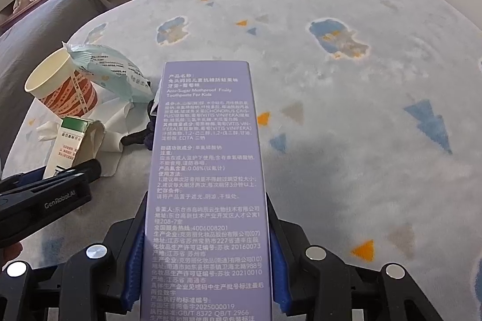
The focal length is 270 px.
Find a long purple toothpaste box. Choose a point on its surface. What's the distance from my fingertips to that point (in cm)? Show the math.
Where the fingertips would meet: at (208, 214), depth ≈ 12.9 cm
Long purple toothpaste box: at (205, 307), depth ≈ 7.4 cm
Ahead = object depth - fingertip depth = 7.4 - 12.9 = -5.5 cm
Right of the fingertips ≈ -0.1 cm
Down from the fingertips ≈ 1.6 cm
Distance = sqrt(ahead^2 + right^2 + down^2) = sqrt((-5.5)^2 + (-0.1)^2 + 1.6^2) = 5.7 cm
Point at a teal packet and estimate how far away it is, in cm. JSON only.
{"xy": [104, 64], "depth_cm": 23.7}
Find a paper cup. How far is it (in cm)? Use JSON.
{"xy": [54, 83], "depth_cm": 24.7}
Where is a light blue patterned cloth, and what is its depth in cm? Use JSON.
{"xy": [407, 145], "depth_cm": 16.5}
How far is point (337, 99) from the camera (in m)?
0.213
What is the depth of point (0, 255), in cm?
10.5
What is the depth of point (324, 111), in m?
0.210
